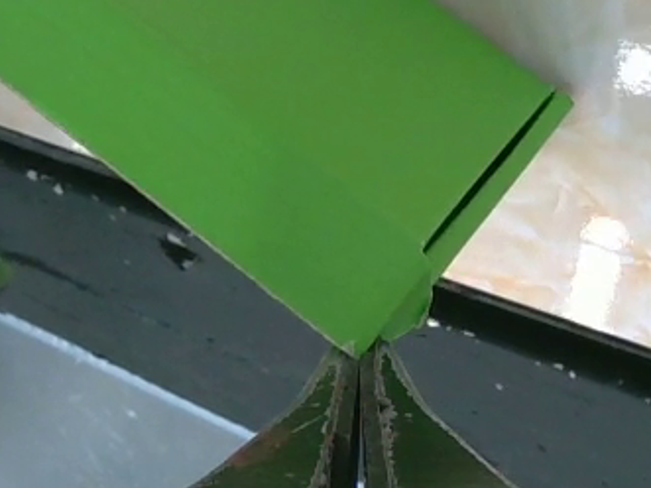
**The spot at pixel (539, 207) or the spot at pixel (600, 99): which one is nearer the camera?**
The spot at pixel (600, 99).

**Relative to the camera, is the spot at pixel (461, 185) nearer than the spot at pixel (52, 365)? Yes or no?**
Yes.

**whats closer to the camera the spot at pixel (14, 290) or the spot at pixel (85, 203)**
The spot at pixel (85, 203).

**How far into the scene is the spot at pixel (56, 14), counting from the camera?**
14.6 cm.

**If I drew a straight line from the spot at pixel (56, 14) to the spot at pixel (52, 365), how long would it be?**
36.2 cm.

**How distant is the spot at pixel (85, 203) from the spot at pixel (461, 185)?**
24.0 cm.

